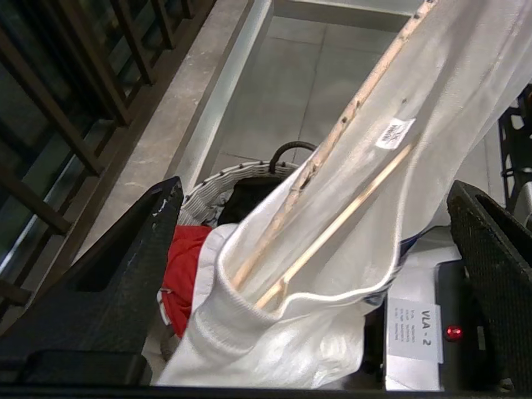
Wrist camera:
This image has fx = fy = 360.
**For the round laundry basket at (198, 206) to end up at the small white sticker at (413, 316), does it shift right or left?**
right

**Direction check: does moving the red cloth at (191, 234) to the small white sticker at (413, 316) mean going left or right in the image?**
right

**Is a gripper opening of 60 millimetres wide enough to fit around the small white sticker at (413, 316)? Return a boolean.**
false

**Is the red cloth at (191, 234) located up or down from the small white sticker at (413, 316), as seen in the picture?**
up

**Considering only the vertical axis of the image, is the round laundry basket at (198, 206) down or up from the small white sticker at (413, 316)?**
up

